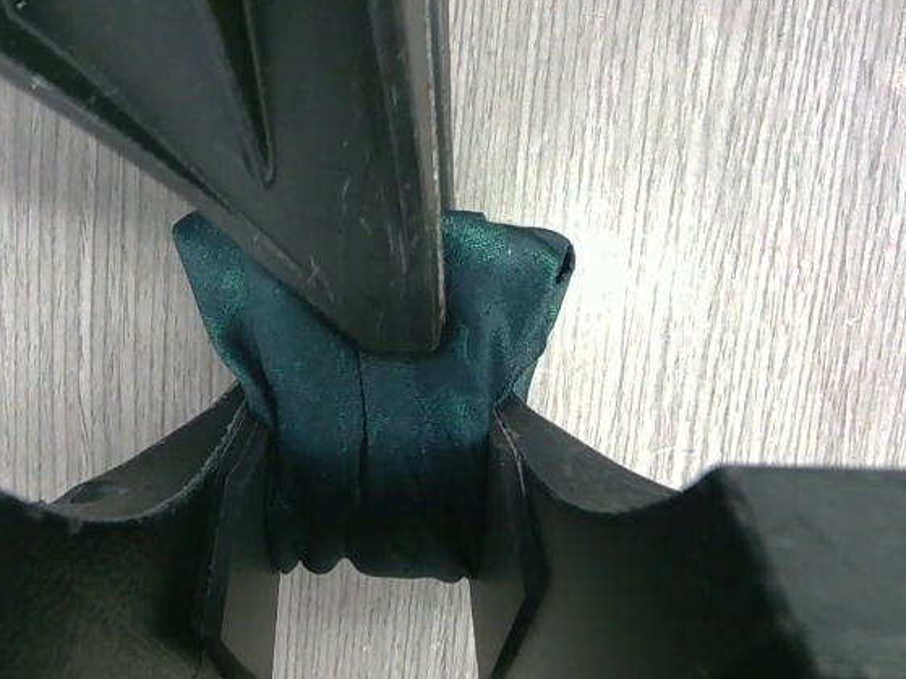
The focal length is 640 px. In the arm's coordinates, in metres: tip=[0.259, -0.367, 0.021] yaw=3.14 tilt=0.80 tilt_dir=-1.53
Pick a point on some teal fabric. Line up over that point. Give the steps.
Teal fabric: at (381, 436)
Spot straight below the gripper: (374, 371)
Error right in the picture ~ 0.004 m
Error up in the picture ~ -0.003 m
Picture right, in the arm's axes = (cos(yaw), sin(yaw)) = (cos(3.14), sin(3.14)) = (-1.000, 0.002)
Picture up, in the arm's axes = (-sin(yaw), cos(yaw)) = (-0.002, -1.000)
Move = error right * picture right + error up * picture up = 0.004 * (-1.000, 0.002) + (-0.003) * (-0.002, -1.000) = (-0.004, 0.003) m
Goal = tip + move = (0.259, -0.367) + (-0.004, 0.003) = (0.255, -0.364) m
Length of the move = sqrt((-0.004)**2 + 0.003**2) = 0.005 m
Lined up before the move (within 0.02 m)? 0.005 < 0.02, so yes
